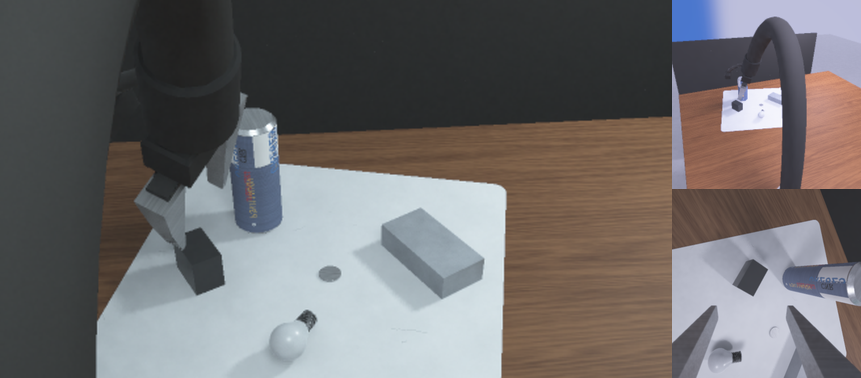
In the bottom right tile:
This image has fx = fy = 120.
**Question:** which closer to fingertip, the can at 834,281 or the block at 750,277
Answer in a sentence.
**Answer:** Comparing distances from the fingertips to the can at 834,281 and to the block at 750,277, the shorter one belongs to the block.

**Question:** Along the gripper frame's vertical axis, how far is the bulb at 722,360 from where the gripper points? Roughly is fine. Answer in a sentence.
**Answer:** The up/down offset of the bulb at 722,360 from the tool axis, in the gripper's own frame, is 12 cm down.

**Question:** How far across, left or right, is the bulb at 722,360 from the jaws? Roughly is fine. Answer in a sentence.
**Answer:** To line the gripper up with the bulb at 722,360, it needs to move 5 cm left.

